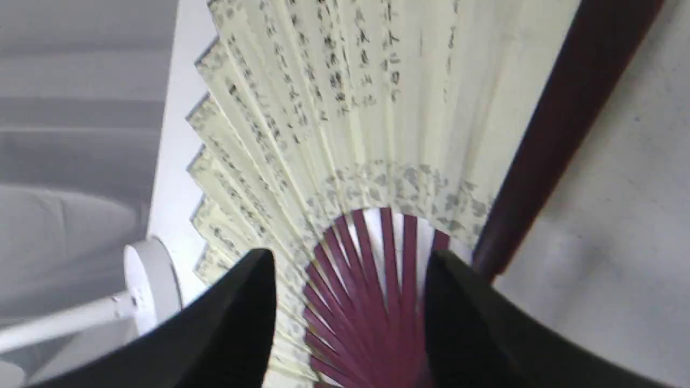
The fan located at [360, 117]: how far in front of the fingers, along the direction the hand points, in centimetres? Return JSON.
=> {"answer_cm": 13.2}
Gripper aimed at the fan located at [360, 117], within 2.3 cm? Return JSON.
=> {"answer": true}
